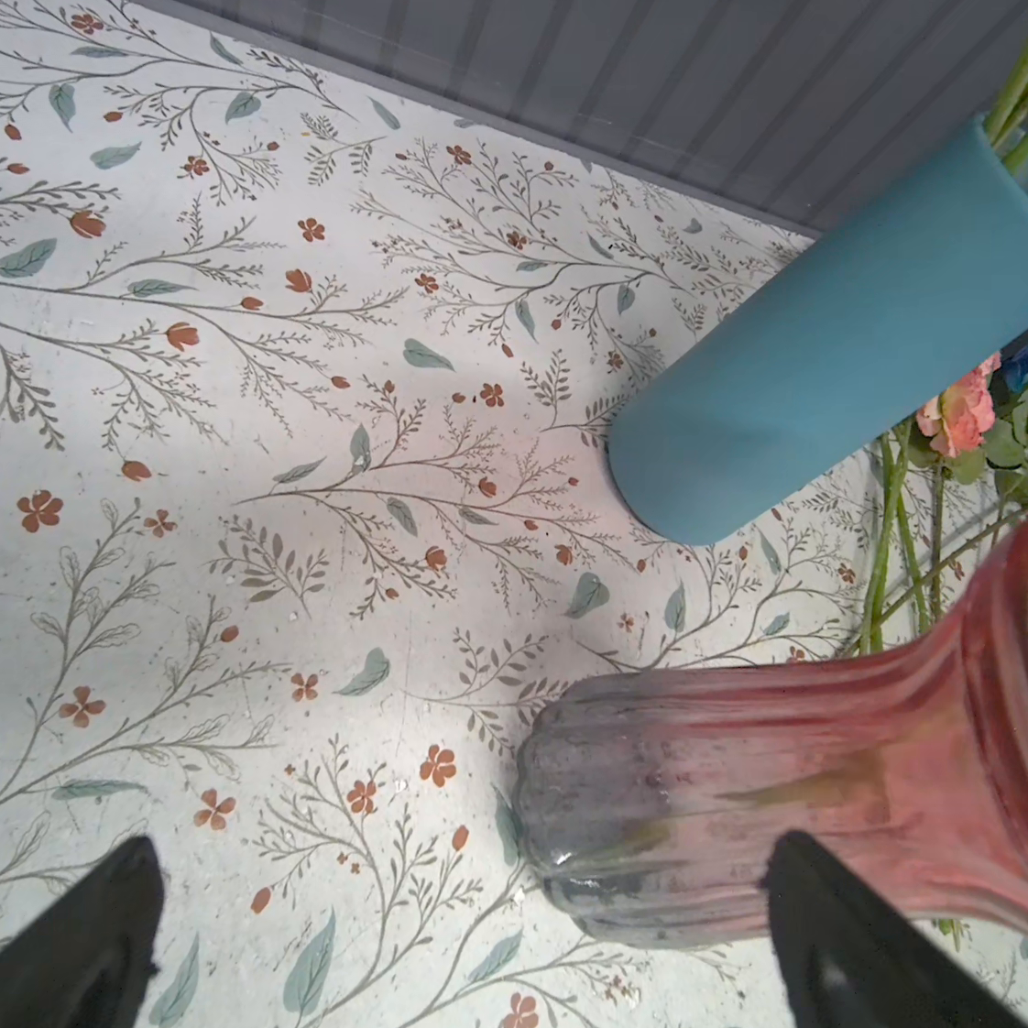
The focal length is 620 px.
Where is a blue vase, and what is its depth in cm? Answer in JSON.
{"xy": [973, 246], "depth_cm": 21.7}
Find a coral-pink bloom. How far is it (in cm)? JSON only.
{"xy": [955, 418], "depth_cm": 48.2}
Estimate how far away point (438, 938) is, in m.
0.251
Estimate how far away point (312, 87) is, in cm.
41.9
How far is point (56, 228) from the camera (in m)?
0.309
